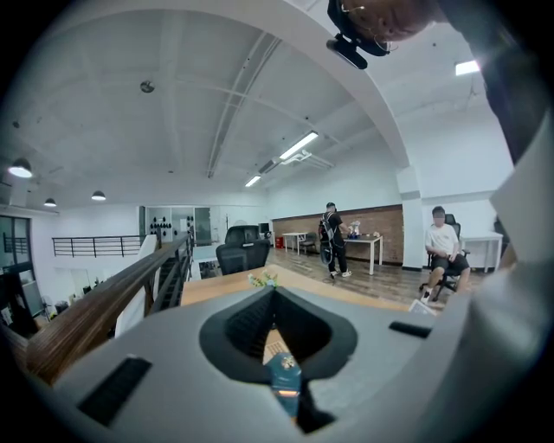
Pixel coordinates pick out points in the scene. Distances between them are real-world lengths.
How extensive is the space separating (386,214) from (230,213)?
5.621 metres

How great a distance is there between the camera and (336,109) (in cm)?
204.3

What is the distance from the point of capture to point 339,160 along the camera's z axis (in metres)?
3.398

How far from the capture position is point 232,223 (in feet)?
18.877

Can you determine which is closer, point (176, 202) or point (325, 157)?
point (325, 157)

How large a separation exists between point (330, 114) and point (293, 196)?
3.304 m

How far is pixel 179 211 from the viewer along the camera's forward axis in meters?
5.366

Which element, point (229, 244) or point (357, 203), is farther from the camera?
point (357, 203)

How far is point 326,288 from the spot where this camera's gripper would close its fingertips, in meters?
0.717

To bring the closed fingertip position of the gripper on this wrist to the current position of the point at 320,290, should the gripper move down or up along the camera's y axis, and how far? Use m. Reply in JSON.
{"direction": "down", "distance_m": 0.339}

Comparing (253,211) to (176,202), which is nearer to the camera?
(176,202)

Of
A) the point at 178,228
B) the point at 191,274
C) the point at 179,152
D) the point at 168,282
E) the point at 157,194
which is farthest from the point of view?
the point at 178,228

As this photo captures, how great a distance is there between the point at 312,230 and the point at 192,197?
16.303 feet

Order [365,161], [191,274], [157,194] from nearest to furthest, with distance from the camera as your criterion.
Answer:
1. [191,274]
2. [365,161]
3. [157,194]

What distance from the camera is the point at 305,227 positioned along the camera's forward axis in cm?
488.1

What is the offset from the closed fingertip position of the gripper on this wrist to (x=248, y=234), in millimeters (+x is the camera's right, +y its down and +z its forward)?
(-250, 64, 985)

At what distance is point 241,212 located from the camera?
19.349 ft

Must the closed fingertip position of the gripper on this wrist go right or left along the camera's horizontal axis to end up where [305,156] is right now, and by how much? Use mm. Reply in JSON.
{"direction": "right", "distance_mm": 719}

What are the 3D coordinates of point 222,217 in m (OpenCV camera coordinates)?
(-2.412, -0.160, 5.539)

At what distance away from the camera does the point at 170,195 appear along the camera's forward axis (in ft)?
14.374

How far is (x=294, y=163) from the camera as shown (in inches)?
155.55

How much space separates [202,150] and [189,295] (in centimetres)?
419.6

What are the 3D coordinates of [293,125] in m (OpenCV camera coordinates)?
(0.397, -2.274, 2.683)

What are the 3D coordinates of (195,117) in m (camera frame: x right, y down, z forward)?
(-1.763, -2.267, 2.108)

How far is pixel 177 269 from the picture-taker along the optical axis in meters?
1.202

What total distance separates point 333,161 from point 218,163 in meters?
3.710

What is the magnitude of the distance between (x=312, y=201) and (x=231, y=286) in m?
4.115
